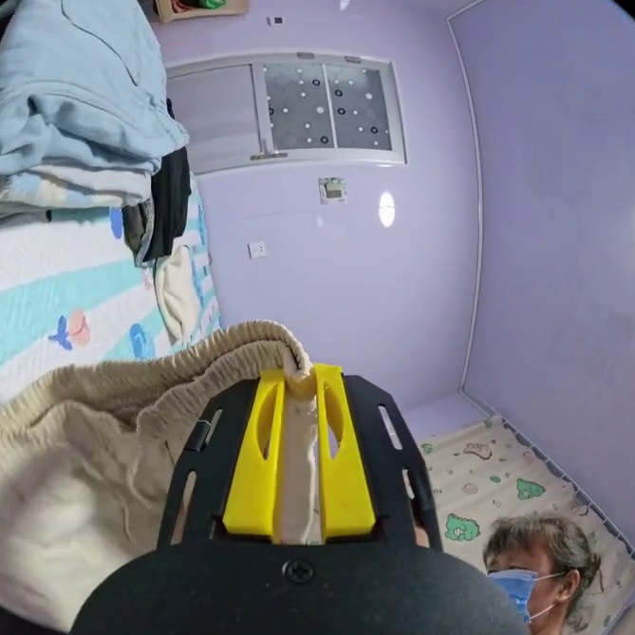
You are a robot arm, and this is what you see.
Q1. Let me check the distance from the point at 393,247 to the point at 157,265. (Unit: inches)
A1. It comes to 78.8 in.

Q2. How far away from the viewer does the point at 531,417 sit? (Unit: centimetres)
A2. The camera is 206.6 cm from the point at 531,417.

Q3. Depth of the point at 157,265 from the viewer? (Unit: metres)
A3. The point at 157,265 sits about 0.783 m away.

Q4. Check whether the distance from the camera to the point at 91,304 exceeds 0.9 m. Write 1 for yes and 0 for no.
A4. 0

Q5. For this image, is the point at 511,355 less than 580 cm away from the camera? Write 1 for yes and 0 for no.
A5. 1

